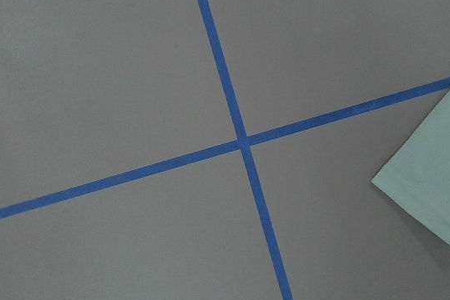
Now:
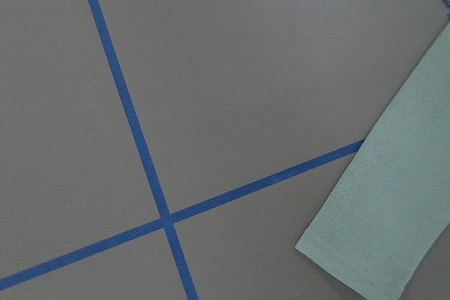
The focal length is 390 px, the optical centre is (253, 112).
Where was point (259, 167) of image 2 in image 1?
[340, 96]
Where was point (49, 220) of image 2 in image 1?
[133, 133]
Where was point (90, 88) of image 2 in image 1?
[172, 5]
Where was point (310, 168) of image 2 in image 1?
[395, 102]
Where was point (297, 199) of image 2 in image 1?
[378, 133]
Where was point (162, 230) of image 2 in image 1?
[239, 151]
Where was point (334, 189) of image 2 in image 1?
[420, 126]
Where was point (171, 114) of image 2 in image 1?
[252, 36]
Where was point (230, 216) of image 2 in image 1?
[307, 144]
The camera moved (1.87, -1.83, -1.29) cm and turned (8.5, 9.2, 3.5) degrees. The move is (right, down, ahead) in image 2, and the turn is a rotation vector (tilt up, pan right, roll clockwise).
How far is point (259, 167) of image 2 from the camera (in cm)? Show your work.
Match in image 1: (340, 96)
Lens distortion: small
With the camera's turn undone = (340, 96) rotated by (-8.5, -9.2, -3.5) degrees = (277, 151)
Parallax in x = 277 - 259 = 18 px
Pixels from centre = 277 - 253 = 24 px
Depth = (focal length × move right - pixels from centre × move ahead) / parallax = (390 × 1.87 - 24 × (-1.29)) / 18 = (729.3 - (-30.96)) / 18 = 760.26 / 18 = 42.2 cm
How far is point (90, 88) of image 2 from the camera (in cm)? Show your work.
Match in image 1: (172, 5)
Lens distortion: small
With the camera's turn undone = (172, 5) rotated by (-8.5, -9.2, -3.5) degrees = (102, 69)
Parallax in y = 69 - 88 = -19 px
Pixels from centre = 69 - 112 = -43 px
Depth = (focal length × move down - pixels from centre × move ahead) / parallax = (390 × (-1.83) - (-43) × (-1.29)) / (-19) = (-713.7 - 55.47) / (-19) = -769.17 / (-19) = 40.5 cm
